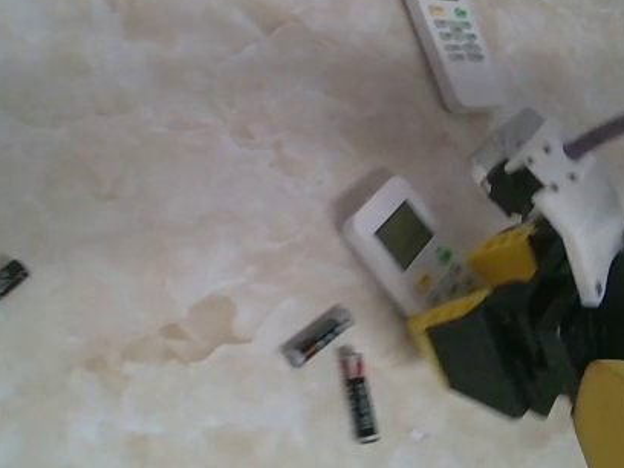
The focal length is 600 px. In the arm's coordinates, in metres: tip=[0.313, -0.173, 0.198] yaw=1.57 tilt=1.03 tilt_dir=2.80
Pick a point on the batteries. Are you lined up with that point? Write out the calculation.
Batteries: at (320, 334)
Where the gripper would land if lowered vertically: (54, 441)
Error right in the image ≈ 0.118 m
Error up in the image ≈ 0.054 m
Image right, in the arm's axes = (cos(yaw), sin(yaw)) = (cos(1.57), sin(1.57)) = (0.001, 1.000)
Image up, in the arm's axes = (-sin(yaw), cos(yaw)) = (-1.000, 0.001)
Move = error right * image right + error up * image up = 0.118 * (0.001, 1.000) + 0.054 * (-1.000, 0.001) = (-0.054, 0.118) m
Target = tip + move = (0.313, -0.173) + (-0.054, 0.118) = (0.259, -0.055) m
Length of the move = sqrt((-0.054)^2 + 0.118^2) = 0.130 m
Lined up (within 0.02 m)? 0.130 >= 0.02, so no
